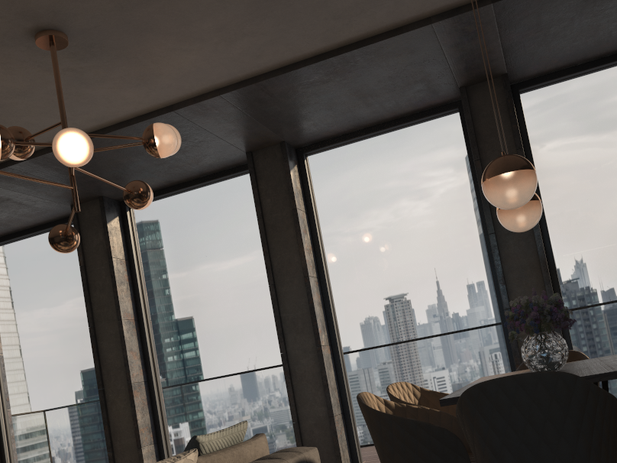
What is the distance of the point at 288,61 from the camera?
472 cm

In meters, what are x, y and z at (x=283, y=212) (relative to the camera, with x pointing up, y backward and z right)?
(0.16, -5.94, -0.21)

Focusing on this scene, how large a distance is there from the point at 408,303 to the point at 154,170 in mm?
2544

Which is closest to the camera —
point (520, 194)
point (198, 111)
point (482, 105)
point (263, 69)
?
point (520, 194)

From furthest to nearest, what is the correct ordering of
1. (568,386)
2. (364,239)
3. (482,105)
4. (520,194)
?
(364,239)
(482,105)
(520,194)
(568,386)

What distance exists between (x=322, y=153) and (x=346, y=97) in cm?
93

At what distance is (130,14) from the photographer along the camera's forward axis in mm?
3898

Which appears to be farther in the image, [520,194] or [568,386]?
[520,194]

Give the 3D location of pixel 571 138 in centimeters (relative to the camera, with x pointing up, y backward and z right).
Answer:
(74, -542, 210)

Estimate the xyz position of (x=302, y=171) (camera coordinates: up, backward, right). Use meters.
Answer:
(0.53, -6.18, -0.06)

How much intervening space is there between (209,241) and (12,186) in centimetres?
173

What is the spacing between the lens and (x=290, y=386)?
5659 millimetres

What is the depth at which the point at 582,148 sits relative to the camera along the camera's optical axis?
5.38 metres

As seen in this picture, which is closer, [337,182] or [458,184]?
[458,184]

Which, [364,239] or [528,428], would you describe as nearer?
[528,428]

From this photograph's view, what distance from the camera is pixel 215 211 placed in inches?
256

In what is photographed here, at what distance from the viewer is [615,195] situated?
5237 millimetres

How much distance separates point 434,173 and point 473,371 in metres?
1.70

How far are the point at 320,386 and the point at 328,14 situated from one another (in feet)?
9.63

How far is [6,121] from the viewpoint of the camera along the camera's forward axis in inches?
192

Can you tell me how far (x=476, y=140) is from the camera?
5.43 m

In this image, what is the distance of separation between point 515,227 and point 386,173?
2.46 meters

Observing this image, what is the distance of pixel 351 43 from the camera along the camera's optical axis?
4.62m
